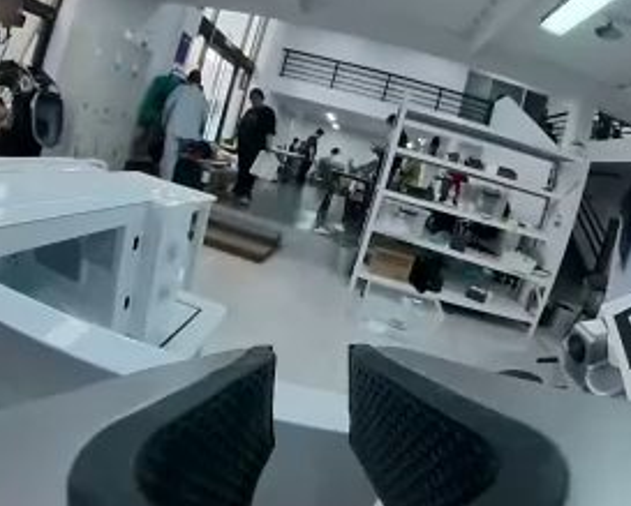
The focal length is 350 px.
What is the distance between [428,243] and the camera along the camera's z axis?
3.367m

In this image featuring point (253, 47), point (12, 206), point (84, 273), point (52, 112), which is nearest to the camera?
point (12, 206)

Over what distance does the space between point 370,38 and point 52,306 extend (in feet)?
12.719

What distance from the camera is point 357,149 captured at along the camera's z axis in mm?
4774

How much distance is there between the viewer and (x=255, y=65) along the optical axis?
14.370 feet

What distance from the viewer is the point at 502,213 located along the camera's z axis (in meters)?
3.288

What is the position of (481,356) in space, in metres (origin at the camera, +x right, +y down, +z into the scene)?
(1.333, 0.881, 2.726)

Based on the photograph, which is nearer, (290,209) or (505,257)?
(505,257)

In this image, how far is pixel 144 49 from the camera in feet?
10.629

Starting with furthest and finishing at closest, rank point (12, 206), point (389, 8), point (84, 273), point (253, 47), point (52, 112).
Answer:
1. point (253, 47)
2. point (389, 8)
3. point (52, 112)
4. point (84, 273)
5. point (12, 206)

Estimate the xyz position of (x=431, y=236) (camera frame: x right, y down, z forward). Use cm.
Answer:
(118.6, -14.3, 351.7)

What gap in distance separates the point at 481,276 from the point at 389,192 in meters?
1.549

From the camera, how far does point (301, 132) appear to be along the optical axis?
4804 mm

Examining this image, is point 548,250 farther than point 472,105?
No

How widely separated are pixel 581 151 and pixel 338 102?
3082 mm

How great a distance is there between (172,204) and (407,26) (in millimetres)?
3819

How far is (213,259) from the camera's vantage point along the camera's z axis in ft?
10.693

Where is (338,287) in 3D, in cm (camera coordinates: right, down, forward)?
(22.3, 34.1, 344.2)

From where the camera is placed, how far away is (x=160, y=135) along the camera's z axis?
13.935 feet

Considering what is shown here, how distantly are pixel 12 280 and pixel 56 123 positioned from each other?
2.851 meters

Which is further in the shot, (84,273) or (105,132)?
(105,132)

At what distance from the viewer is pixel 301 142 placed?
4816 millimetres

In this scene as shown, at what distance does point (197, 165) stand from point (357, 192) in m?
2.226
